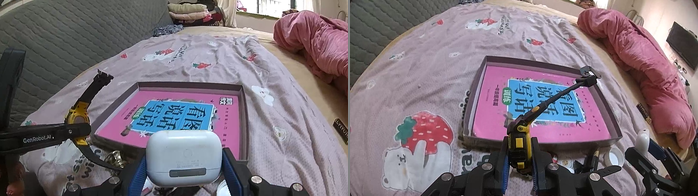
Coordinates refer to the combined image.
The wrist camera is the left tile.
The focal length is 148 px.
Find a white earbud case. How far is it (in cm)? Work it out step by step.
Location: (184, 161)
Endpoints: (145, 158), (222, 158)
Apparent size = 222 - 145 = 77 px
Physical size ≈ 5.5 cm
Distance from the camera = focal length × physical size / apparent size = 148 × 5.5 / 77 = 10.6 cm
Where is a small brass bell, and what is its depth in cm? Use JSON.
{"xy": [116, 158], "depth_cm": 21.3}
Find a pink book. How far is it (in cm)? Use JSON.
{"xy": [182, 117], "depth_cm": 30.9}
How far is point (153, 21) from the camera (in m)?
1.28
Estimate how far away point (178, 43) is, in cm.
81.0
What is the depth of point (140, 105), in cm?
36.6
